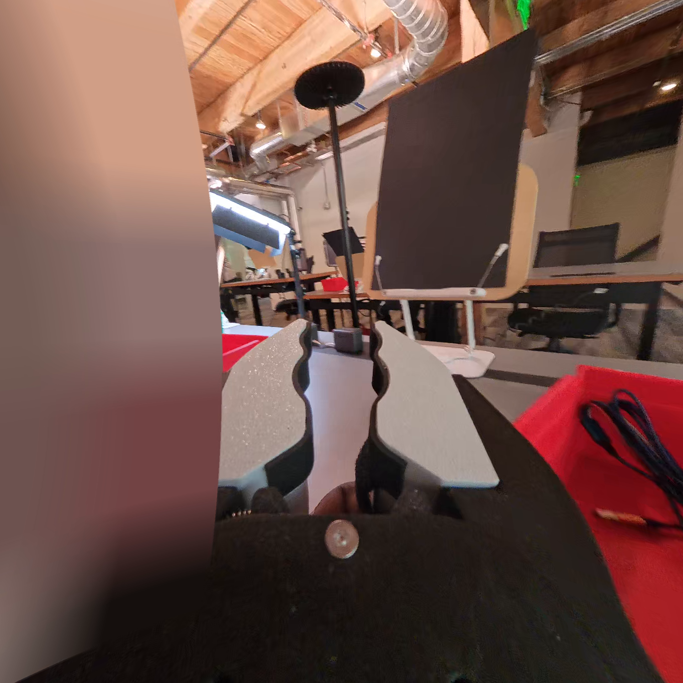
The spot at pixel (657,160) lies at roughly 179 in from the camera.
The estimated depth of the spot at pixel (560,548) from the camera is 2 in.
Depth comparison of the spot at pixel (472,103) and the red bin at (576,436): the farther is the spot at pixel (472,103).
Measured from the camera, the spot at pixel (412,312) is 102 in away.
From the lens, the spot at pixel (341,83) is about 61 in away.
The distance between the lens and the spot at pixel (505,75) is 20 in.
Measured from the camera, the spot at pixel (433,247) is 23 in away.
